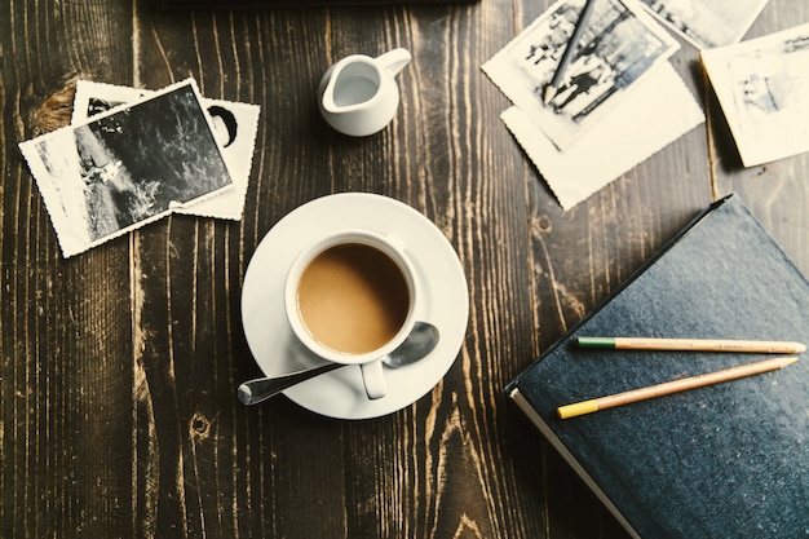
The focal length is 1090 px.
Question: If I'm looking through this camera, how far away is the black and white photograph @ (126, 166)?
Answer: 78.4 centimetres.

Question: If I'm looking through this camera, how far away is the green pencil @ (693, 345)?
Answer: 75.2 centimetres.

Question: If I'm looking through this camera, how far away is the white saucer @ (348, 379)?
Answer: 74.9 centimetres.

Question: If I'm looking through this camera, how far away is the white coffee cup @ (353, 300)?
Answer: 75.0 centimetres.

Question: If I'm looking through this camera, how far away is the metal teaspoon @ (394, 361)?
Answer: 74.7 centimetres.

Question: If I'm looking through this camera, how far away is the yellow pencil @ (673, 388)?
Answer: 74.7 centimetres.

